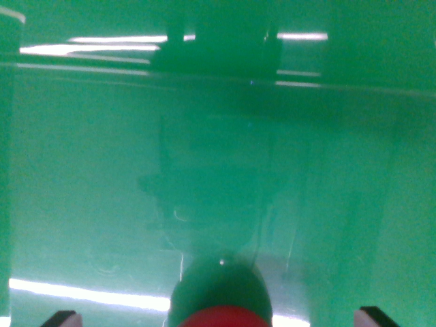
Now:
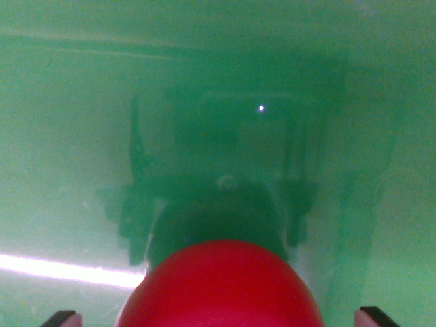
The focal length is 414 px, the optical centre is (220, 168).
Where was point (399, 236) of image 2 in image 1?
[343, 297]
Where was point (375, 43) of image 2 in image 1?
[320, 172]
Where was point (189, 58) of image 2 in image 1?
[200, 182]
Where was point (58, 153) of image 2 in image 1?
[115, 244]
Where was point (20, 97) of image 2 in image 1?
[92, 209]
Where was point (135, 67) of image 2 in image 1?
[166, 189]
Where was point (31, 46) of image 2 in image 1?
[100, 178]
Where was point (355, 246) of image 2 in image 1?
[313, 304]
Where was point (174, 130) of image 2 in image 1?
[191, 228]
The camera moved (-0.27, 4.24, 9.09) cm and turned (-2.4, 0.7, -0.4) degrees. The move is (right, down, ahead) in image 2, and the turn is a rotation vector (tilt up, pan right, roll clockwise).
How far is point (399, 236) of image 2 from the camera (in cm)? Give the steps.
In image 1: (343, 297)
Lens distortion: small
Corrected for the turn = (343, 297) rotated by (2.4, -0.7, 0.4) degrees = (335, 279)
Disparity in x = 335 − 399 = -64 px
Pixels from centre = 335 − 220 = 115 px
Depth = (focal length × move right − pixels from centre × move ahead) / disparity = (414 × (-0.27) − 115 × 9.09) / (-64) = (-111.78 − 1045.35) / (-64) = -1157.13 / (-64) = 18.1 cm
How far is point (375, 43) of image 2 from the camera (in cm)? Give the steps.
In image 1: (320, 172)
Lens distortion: small
Corrected for the turn = (320, 172) rotated by (2.4, -0.7, 0.4) degrees = (315, 155)
Disparity in y = 155 − 43 = 112 px
Pixels from centre = 155 − 168 = -13 px
Depth = (focal length × move down − pixels from centre × move ahead) / disparity = (414 × 4.24 − (-13) × 9.09) / 112 = (1755.36 − (-118.17)) / 112 = 1873.53 / 112 = 16.7 cm
